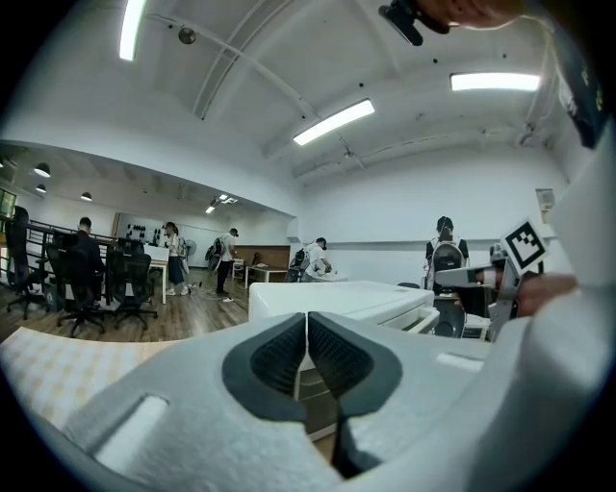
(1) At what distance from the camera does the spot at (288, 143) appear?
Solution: Roughly 2.42 m
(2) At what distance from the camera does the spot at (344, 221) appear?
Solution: Roughly 2.99 m
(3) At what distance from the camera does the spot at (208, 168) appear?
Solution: Roughly 2.06 m
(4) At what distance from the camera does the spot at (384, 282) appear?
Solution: Roughly 2.38 m
